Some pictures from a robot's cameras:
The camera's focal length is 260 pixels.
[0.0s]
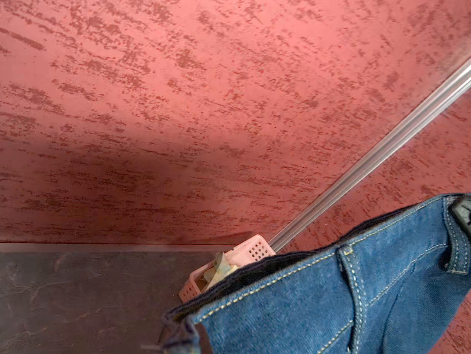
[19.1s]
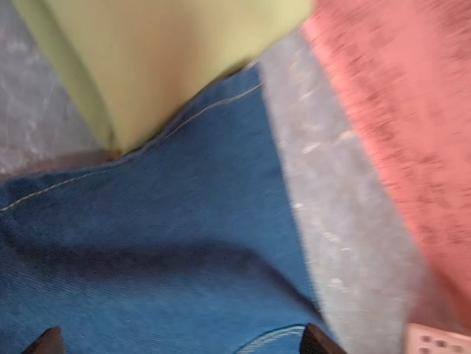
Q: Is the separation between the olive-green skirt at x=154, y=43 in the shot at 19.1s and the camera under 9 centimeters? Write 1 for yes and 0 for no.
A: 0
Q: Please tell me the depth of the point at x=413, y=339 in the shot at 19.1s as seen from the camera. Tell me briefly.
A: The point at x=413, y=339 in the shot at 19.1s sits about 41.0 centimeters away.
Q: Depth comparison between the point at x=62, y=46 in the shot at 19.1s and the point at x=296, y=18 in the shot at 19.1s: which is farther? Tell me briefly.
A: The point at x=296, y=18 in the shot at 19.1s sits farther back.
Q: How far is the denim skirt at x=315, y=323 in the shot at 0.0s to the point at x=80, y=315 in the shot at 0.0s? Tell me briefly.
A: 47.4 centimeters or so.
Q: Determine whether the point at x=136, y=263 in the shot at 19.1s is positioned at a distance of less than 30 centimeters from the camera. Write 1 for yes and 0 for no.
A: 1
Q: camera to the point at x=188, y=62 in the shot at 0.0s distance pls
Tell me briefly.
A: Estimated at 36.9 centimeters.
